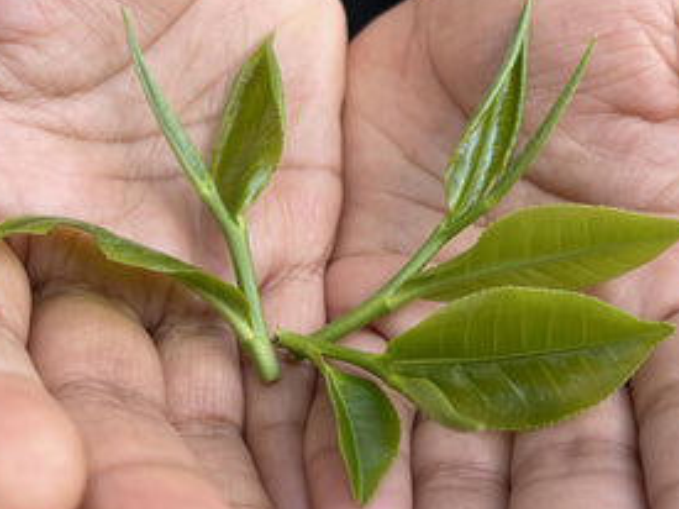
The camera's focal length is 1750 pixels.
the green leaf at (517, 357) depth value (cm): 25
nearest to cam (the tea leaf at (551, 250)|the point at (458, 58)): tea leaf at (551, 250)
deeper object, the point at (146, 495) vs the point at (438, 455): point at (438, 455)
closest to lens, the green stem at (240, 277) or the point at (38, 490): point at (38, 490)
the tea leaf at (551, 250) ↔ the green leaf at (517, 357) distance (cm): 2
